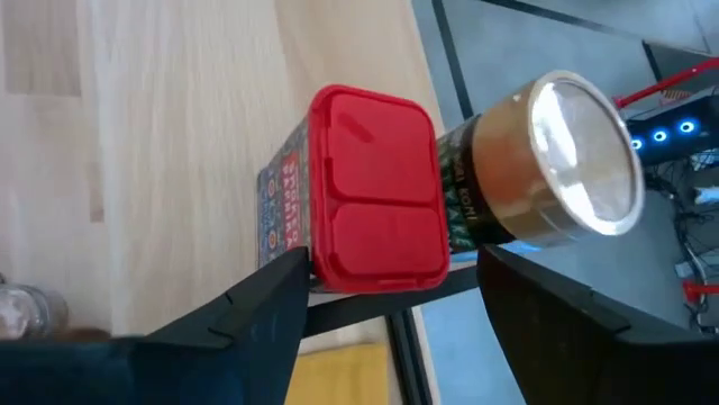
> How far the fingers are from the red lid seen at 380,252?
0.008 m.
